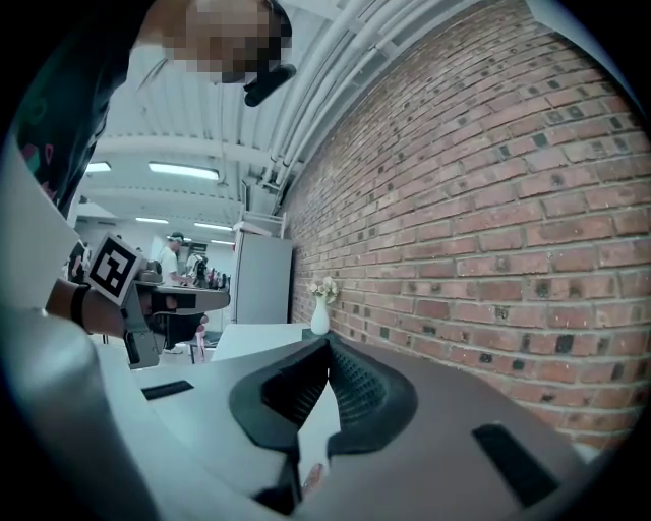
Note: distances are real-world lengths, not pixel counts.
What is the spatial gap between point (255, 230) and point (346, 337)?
1.28 metres

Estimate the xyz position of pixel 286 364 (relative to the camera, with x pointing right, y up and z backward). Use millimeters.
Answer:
(-20, -51, -66)

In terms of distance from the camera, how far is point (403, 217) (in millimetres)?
540

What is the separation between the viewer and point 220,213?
3848 millimetres

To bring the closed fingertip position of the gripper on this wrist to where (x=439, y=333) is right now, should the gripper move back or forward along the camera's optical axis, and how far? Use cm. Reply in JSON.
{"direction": "forward", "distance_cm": 26.5}

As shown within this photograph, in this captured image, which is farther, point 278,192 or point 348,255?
point 278,192

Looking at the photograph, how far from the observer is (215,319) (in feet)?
6.26

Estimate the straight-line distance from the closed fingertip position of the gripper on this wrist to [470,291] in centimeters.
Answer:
44.0

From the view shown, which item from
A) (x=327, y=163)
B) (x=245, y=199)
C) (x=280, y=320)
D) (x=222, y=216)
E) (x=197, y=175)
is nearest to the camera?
(x=327, y=163)

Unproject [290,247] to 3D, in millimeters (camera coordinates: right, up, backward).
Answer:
(-406, 153, -1630)

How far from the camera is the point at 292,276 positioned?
174.1 centimetres

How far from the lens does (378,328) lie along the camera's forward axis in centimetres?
58.3

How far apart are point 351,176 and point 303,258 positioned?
0.86 m

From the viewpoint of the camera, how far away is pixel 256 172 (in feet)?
8.26

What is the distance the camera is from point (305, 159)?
2.01 m

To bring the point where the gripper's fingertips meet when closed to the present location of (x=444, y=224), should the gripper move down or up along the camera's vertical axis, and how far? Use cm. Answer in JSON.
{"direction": "up", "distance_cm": 16.9}

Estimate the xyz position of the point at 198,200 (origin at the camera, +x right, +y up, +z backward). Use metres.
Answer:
(-3.437, 1.627, -3.229)

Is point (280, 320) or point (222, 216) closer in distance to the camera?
point (280, 320)

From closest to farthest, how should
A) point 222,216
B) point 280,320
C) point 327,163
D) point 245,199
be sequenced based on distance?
point 327,163 → point 280,320 → point 245,199 → point 222,216

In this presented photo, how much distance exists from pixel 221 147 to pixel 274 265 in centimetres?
206.0

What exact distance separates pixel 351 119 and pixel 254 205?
9.597ft

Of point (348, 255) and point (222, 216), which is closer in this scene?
point (348, 255)

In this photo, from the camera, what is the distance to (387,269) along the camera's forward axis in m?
0.59

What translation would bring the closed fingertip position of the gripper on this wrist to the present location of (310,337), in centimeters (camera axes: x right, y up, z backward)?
(-8.3, -34.1, -64.7)

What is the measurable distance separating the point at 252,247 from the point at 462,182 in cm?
157.3

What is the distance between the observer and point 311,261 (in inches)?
50.29

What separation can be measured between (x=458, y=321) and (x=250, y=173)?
3431mm
